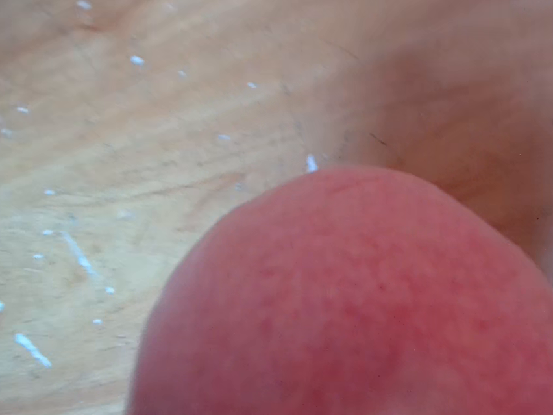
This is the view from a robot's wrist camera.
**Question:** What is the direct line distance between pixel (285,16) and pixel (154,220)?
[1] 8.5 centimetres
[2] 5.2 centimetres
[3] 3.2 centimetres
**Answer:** 1

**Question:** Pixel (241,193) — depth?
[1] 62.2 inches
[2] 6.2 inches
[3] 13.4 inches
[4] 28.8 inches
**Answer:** 2

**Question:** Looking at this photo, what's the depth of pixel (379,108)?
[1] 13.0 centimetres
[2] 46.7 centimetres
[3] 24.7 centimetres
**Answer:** 1

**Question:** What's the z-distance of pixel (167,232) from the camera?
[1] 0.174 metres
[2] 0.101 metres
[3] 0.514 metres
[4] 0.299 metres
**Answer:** 1

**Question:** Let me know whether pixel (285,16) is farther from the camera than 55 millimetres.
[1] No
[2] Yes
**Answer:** 2

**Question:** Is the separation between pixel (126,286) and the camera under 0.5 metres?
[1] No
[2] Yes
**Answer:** 2

